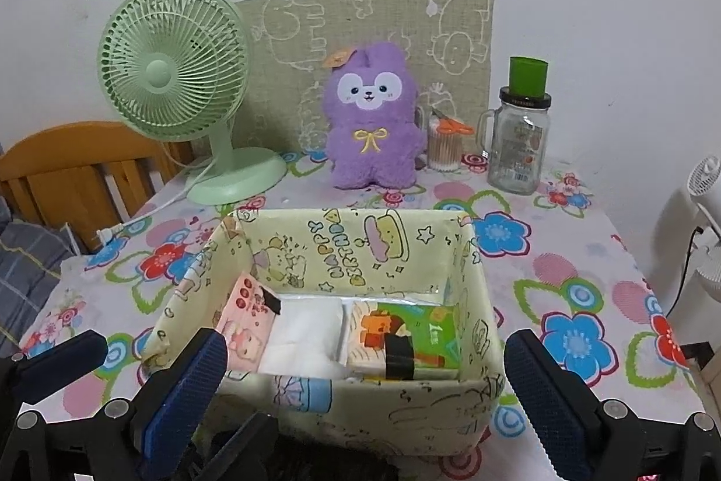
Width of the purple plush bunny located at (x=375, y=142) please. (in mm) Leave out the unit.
123
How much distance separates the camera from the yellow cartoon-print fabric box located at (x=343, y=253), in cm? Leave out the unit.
29.1
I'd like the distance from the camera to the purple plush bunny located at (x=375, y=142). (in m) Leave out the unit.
0.472
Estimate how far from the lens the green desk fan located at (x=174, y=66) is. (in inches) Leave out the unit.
13.4
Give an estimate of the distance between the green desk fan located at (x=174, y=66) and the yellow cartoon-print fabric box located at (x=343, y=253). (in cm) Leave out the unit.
29.5
